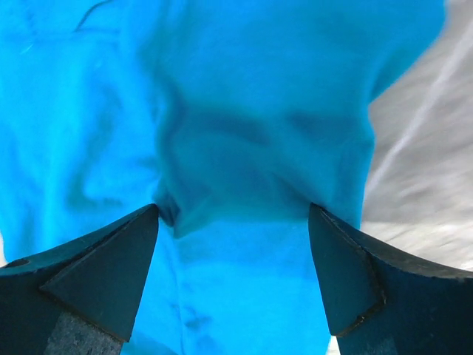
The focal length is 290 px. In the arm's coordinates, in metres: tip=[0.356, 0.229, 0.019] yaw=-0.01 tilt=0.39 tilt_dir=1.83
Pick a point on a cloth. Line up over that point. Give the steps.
Cloth: at (216, 111)
Where the gripper would land: (232, 212)
Offset right in the image ≈ -0.006 m
Offset up in the image ≈ 0.052 m
Image right, in the arm's axes = (cos(yaw), sin(yaw)) = (cos(-0.01), sin(-0.01)) = (1.000, -0.010)
Image up, in the arm's axes = (-sin(yaw), cos(yaw)) = (0.010, 1.000)
Move = offset right × image right + offset up × image up = -0.006 × (1.000, -0.010) + 0.052 × (0.010, 1.000) = (-0.005, 0.052) m
New position = tip + move = (0.356, 0.229) + (-0.005, 0.052) = (0.351, 0.281) m
Distance to move = √((-0.005)² + 0.052²) = 0.052 m
Lined up to begin with (within 0.02 m)? 0.052 ≥ 0.02, so no
